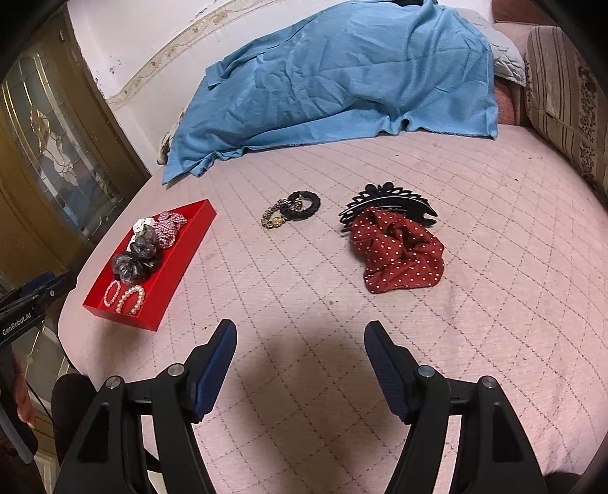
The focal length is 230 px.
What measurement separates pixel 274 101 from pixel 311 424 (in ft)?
2.002

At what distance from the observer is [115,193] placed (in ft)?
3.063

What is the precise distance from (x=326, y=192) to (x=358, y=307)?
0.196m

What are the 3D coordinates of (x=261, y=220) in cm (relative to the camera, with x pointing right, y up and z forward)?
(-5.5, 5.9, 32.5)

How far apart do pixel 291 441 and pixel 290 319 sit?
0.357 ft

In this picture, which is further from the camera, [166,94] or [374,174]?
[166,94]

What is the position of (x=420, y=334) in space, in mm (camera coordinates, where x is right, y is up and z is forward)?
(94, -57, 161)

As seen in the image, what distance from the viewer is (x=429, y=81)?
340mm

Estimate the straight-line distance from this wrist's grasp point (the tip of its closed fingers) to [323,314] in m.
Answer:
0.078

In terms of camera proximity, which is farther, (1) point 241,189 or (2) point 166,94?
(2) point 166,94

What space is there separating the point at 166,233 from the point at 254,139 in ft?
1.218

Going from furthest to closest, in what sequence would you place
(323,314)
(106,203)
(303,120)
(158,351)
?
1. (106,203)
2. (303,120)
3. (158,351)
4. (323,314)

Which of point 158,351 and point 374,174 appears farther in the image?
point 374,174

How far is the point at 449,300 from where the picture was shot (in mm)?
168

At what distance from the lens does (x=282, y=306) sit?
0.222 m

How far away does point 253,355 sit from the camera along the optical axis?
193 mm

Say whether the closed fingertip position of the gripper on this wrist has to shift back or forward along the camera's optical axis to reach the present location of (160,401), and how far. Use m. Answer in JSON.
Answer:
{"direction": "back", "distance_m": 0.075}

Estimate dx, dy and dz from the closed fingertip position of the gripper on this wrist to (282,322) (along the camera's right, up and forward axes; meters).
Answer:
(-0.018, -0.019, 0.080)

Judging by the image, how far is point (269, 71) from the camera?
448 millimetres

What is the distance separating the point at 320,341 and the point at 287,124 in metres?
0.525

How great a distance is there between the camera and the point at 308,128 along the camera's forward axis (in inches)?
19.06

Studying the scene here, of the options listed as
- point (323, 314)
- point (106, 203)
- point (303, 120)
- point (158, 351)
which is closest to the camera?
point (323, 314)

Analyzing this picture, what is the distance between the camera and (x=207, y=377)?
72mm

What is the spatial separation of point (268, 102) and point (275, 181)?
0.847 feet

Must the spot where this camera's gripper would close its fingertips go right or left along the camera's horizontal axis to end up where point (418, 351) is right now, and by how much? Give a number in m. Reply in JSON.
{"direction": "right", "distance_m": 0.089}

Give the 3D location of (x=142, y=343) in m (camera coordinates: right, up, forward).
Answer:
(-0.206, -0.105, 0.240)

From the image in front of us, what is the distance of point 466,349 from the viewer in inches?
5.37
